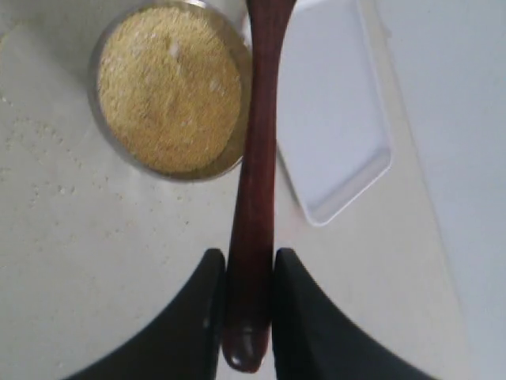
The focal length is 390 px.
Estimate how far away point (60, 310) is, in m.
0.299
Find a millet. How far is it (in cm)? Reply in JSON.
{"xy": [169, 86], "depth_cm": 30.4}
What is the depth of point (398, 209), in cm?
59.2
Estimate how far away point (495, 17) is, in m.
0.425
